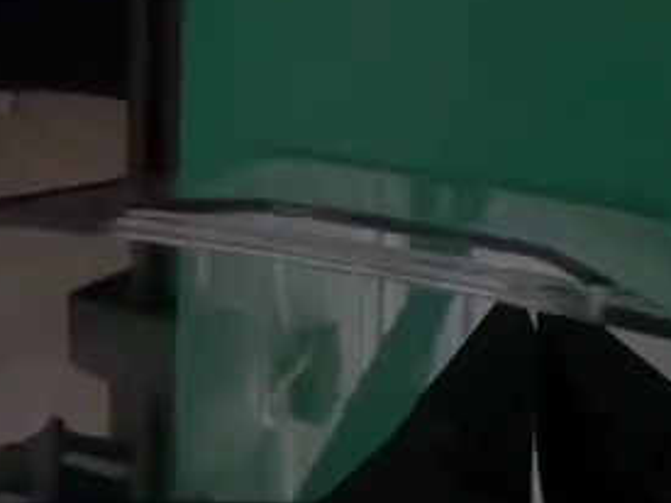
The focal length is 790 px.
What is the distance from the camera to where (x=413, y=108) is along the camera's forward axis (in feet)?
0.67

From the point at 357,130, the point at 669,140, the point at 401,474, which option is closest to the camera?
the point at 401,474

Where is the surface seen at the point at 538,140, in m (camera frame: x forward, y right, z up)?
(0.195, 0.051, 0.028)

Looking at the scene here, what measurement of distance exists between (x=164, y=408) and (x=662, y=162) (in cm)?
16.6

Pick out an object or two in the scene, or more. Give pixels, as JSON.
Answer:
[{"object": "clear plastic tray", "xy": [379, 247]}]

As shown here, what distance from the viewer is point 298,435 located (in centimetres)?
24.3

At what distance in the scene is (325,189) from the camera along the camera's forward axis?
22.0 cm

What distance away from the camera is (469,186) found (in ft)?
0.67

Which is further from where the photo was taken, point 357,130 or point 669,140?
point 357,130

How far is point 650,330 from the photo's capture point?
7.74 inches

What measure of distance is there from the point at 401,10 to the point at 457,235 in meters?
0.06

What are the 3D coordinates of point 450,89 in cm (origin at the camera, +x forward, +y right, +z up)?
(20.0, 3.0, 4.2)

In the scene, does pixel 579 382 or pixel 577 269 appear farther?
pixel 577 269

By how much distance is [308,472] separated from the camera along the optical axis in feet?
0.80

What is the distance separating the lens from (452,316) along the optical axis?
0.707ft

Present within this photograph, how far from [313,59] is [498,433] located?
161mm

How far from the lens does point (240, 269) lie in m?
0.24

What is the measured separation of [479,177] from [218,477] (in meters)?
0.13
